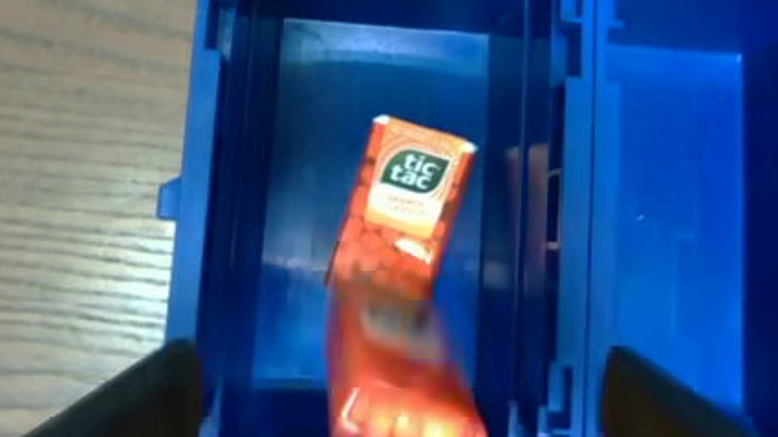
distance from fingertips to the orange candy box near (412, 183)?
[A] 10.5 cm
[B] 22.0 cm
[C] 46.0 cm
A
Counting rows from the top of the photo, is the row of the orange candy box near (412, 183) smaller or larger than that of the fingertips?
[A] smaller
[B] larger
A
